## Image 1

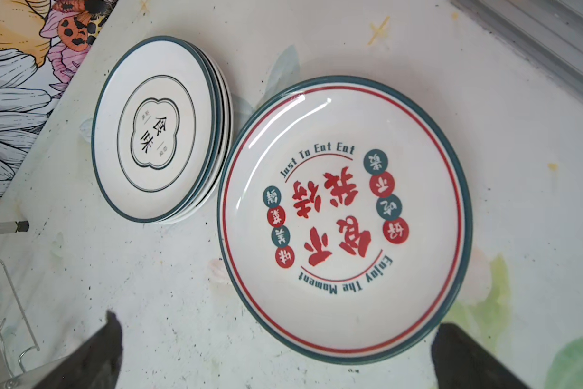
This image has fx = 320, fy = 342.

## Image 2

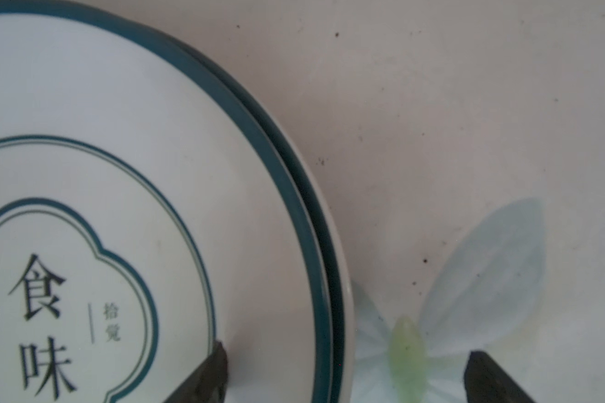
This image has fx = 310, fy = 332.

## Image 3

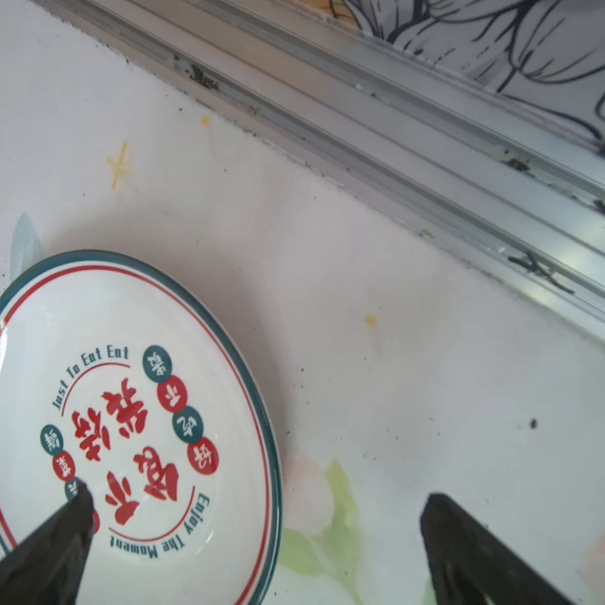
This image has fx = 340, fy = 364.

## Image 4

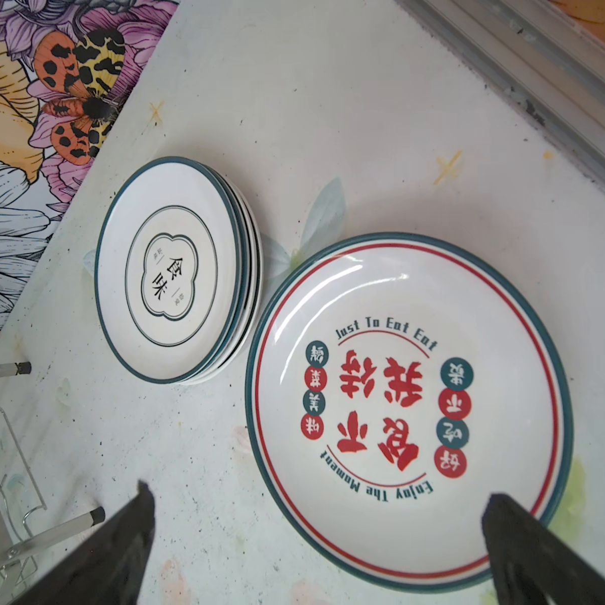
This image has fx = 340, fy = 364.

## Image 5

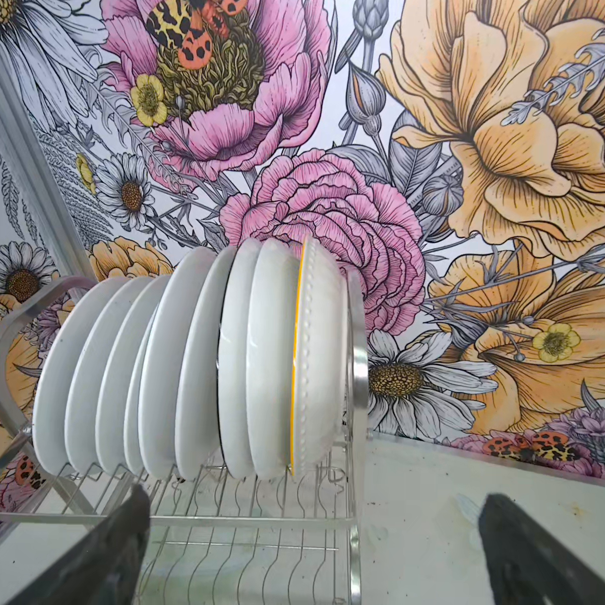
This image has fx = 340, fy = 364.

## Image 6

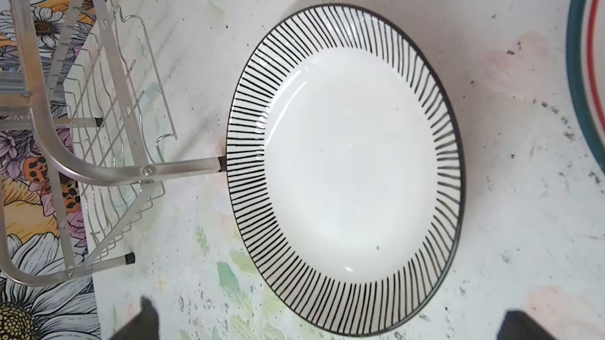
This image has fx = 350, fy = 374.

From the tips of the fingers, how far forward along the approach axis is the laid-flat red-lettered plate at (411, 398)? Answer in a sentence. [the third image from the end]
The axial distance from the jaws to the laid-flat red-lettered plate at (411, 398) is 0.110 metres.
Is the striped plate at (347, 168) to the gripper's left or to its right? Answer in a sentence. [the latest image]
In the photo, the striped plate at (347, 168) is found to the right of the gripper.
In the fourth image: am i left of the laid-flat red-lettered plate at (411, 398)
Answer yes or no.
Yes
